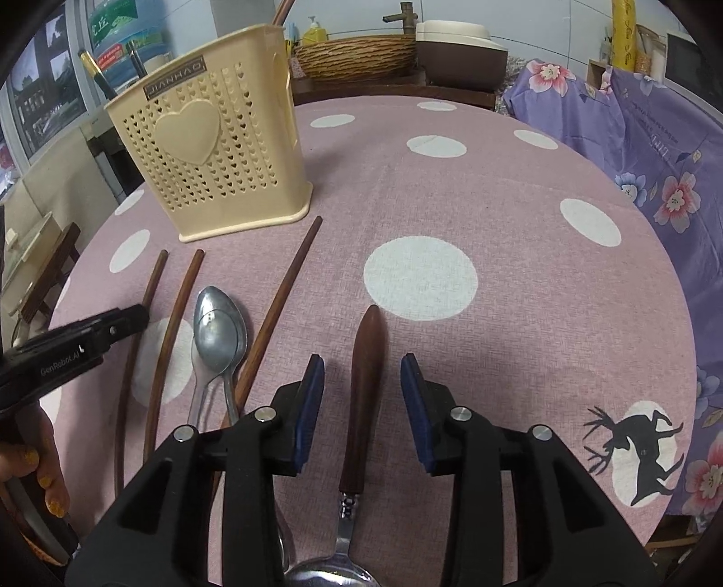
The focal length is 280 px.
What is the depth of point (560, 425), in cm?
10.2
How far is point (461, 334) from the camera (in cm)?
14.3
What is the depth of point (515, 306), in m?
0.149
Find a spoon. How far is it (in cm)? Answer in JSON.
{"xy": [367, 408], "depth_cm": 12.1}
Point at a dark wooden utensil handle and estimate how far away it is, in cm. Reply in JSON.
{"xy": [370, 343], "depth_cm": 13.8}
